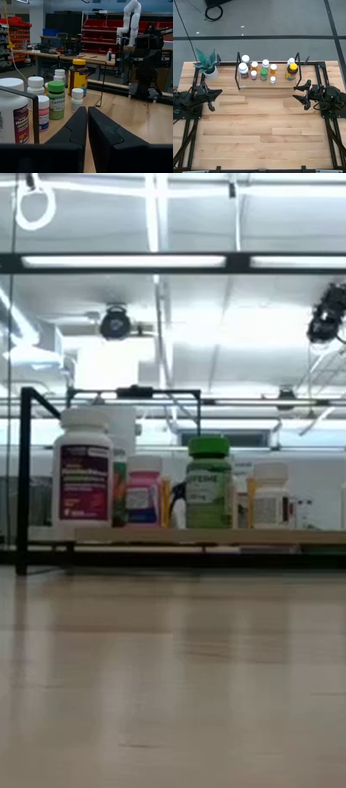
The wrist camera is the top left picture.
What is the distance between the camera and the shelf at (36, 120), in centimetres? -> roughly 22.1 centimetres
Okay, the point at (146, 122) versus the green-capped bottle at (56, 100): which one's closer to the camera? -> the green-capped bottle at (56, 100)
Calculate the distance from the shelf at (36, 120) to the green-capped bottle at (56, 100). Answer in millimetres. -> roughly 174 millimetres
